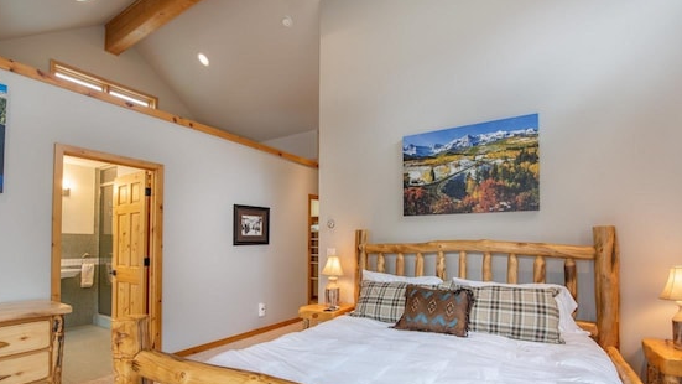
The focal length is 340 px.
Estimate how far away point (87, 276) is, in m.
4.949
